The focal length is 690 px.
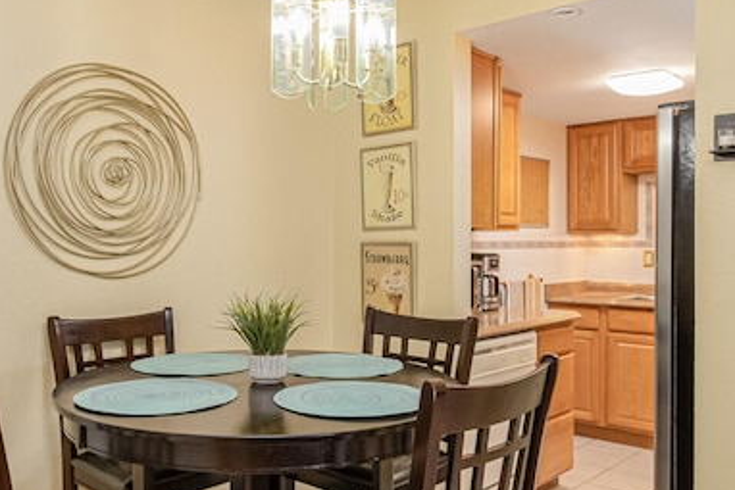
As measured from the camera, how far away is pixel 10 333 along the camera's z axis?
6.99 ft

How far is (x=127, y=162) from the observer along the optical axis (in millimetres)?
2454

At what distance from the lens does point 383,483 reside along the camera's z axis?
6.53 feet

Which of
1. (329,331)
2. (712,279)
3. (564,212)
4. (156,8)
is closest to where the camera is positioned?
(712,279)

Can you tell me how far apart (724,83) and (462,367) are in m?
1.16

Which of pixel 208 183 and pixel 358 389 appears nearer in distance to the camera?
pixel 358 389

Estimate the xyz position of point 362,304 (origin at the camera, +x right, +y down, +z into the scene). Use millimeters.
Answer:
(-27, 277, 3191)

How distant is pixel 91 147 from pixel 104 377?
0.86m

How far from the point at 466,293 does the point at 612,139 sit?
8.68 feet

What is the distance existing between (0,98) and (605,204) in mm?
4098

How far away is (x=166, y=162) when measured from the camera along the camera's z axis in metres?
2.60

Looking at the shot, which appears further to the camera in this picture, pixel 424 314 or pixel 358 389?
pixel 424 314

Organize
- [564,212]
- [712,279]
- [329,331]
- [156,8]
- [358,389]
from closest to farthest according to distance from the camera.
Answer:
[358,389] → [712,279] → [156,8] → [329,331] → [564,212]

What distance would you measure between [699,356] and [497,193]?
1.37 meters

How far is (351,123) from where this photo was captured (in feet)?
10.7

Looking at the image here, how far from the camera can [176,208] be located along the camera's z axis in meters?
2.62

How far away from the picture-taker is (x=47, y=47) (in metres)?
2.24

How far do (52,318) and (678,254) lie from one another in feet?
6.61

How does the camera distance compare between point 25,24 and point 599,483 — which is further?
point 599,483

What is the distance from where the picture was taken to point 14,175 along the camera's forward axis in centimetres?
214

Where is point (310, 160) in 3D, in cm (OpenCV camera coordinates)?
(-27, -39, 323)

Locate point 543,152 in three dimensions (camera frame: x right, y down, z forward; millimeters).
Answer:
(1238, -653, 5023)

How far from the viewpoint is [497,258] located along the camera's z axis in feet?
13.8
